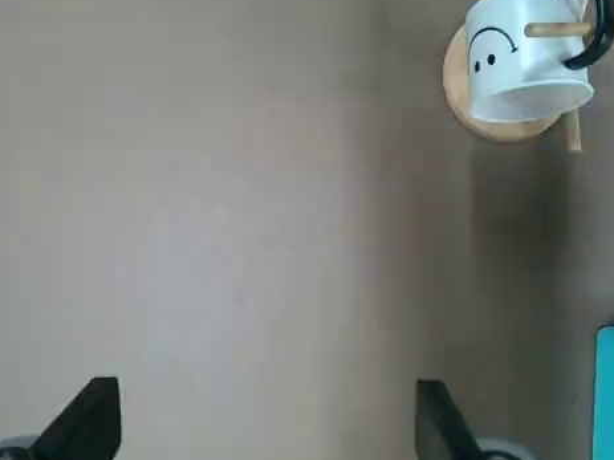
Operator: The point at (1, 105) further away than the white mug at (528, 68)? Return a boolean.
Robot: true
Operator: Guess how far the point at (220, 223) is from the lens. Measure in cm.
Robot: It's 60.6cm away.
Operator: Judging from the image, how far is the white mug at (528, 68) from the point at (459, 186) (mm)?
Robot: Close to 236mm.
